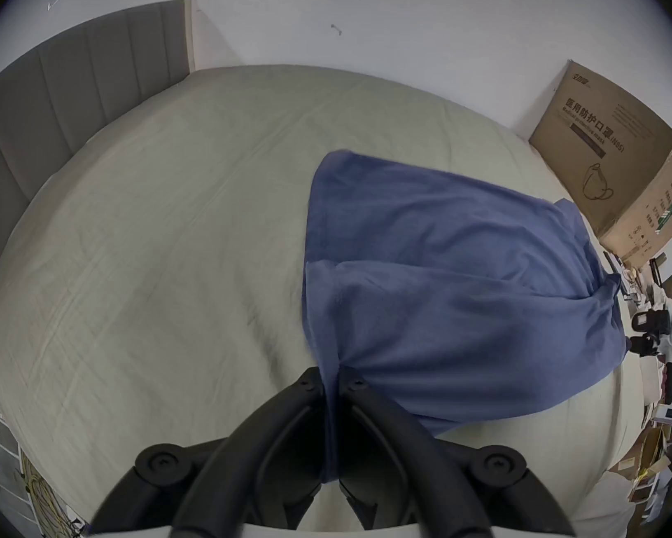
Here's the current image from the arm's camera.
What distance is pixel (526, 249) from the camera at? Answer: around 9.5 inches
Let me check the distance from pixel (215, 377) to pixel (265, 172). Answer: around 8.9 inches
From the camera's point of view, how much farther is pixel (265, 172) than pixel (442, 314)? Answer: around 3.2 inches
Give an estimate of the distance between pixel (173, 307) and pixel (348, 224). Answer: around 6.9 inches
